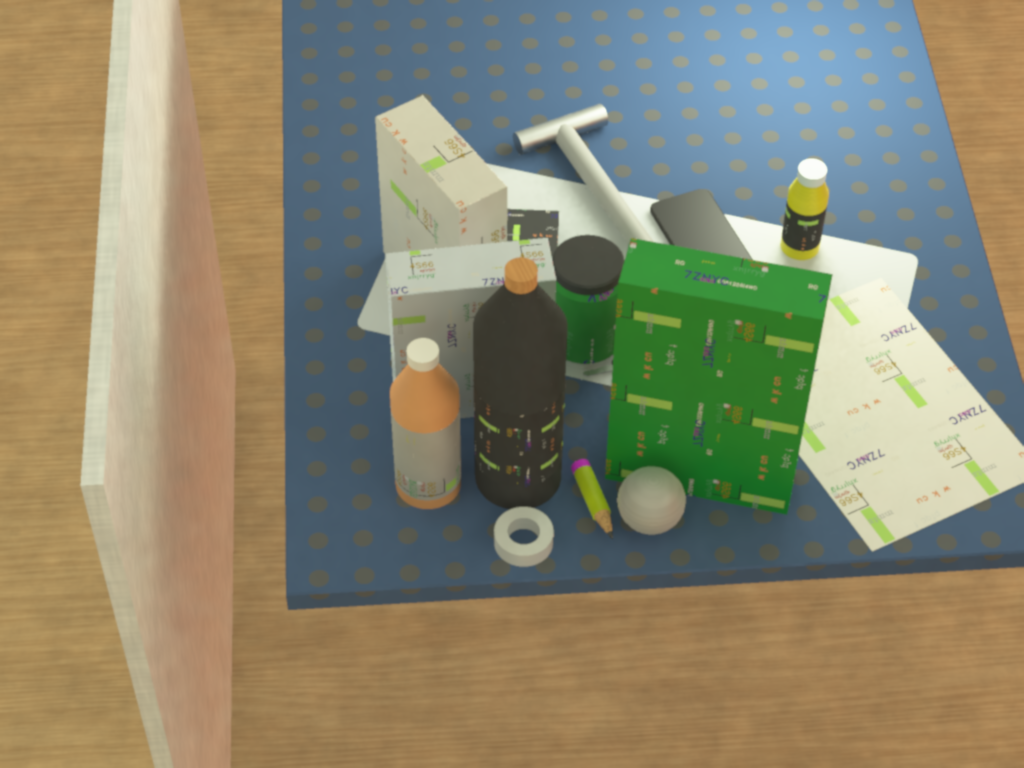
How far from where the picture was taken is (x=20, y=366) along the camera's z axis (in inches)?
132.30

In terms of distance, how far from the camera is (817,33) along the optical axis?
2.54 metres

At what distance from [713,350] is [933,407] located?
0.36 m

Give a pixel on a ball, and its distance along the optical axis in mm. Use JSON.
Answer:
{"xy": [651, 500], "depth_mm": 2028}

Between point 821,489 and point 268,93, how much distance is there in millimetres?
1916

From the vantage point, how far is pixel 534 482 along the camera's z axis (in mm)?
2061

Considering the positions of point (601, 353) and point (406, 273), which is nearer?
point (406, 273)

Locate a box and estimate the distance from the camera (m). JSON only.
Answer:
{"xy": [713, 371], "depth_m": 1.948}

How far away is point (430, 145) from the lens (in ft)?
6.96

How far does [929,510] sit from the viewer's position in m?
2.10

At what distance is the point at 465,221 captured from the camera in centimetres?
208.6

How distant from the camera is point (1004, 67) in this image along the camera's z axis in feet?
12.51

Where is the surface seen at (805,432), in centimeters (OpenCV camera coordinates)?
(30.2, 5.0, 215.6)

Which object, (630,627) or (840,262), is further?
(630,627)

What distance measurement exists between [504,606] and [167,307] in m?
0.86

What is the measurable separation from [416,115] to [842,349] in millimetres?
515

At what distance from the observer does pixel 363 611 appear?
3074mm

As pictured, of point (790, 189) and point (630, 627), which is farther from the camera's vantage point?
point (630, 627)

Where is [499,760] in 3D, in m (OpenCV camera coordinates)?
(-0.017, 0.525, 2.922)
